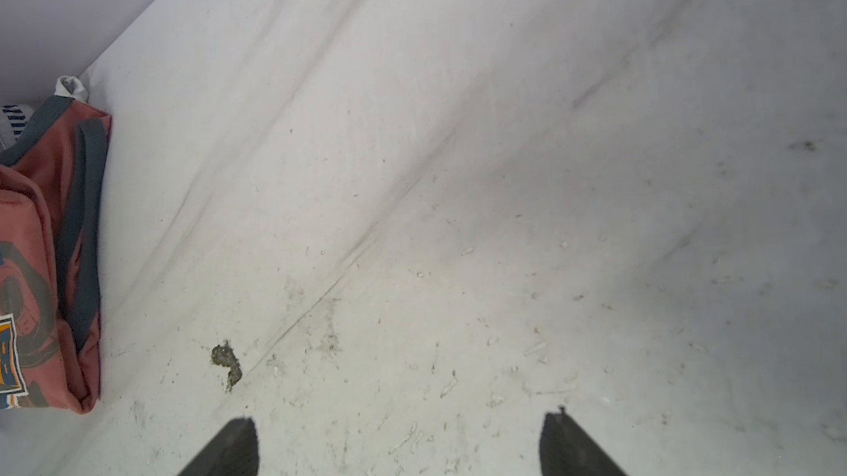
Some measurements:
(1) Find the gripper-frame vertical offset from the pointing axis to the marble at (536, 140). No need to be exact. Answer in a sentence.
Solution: In tool coordinates, the vertical delta from the gripper's pointing axis to the marble at (536, 140) is 2 inches up.
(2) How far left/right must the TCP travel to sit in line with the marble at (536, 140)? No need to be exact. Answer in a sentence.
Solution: With respect to the gripper tips, the lateral displacement of the marble at (536, 140) is 2 inches right.
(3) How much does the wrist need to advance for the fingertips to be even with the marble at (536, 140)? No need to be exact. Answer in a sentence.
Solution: Counting only the direction the gripper points, the marble at (536, 140) is ahead of the jaw tips by 3 inches.
